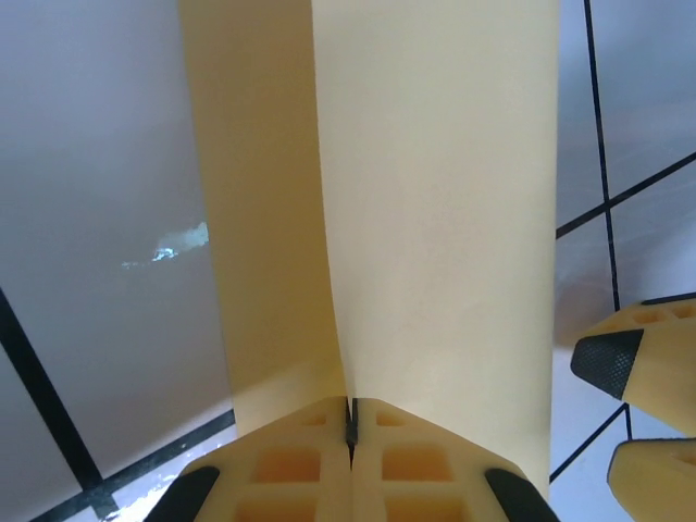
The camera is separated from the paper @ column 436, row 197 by 0.091 m.
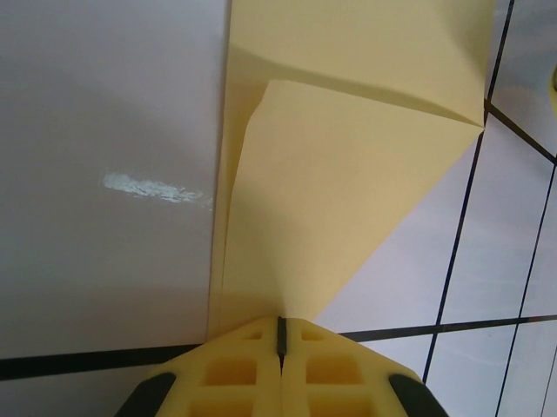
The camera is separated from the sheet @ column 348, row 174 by 0.103 m.
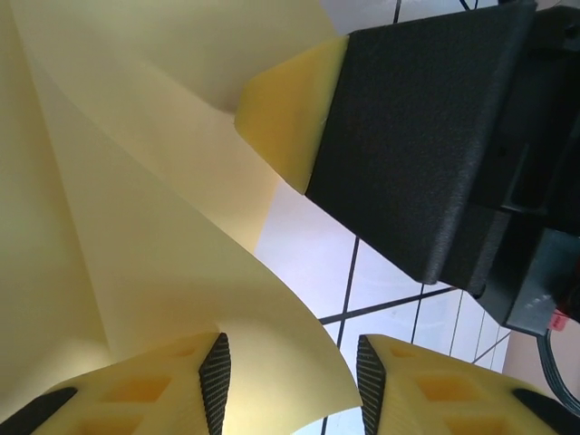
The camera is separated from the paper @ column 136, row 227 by 0.096 m.
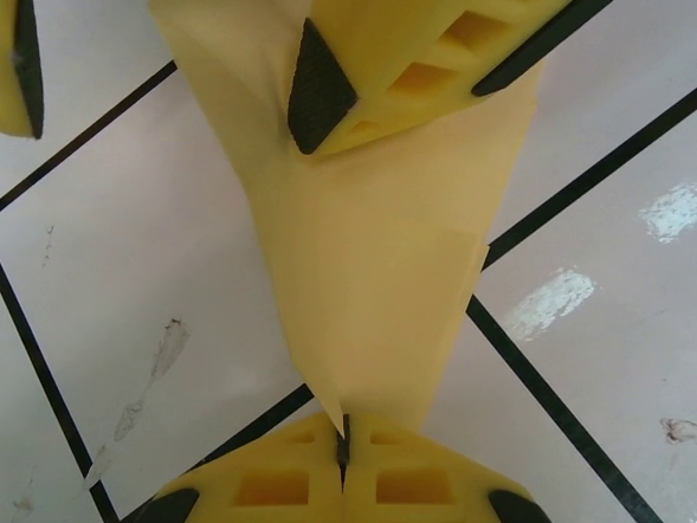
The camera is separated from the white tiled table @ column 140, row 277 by 0.123 m.
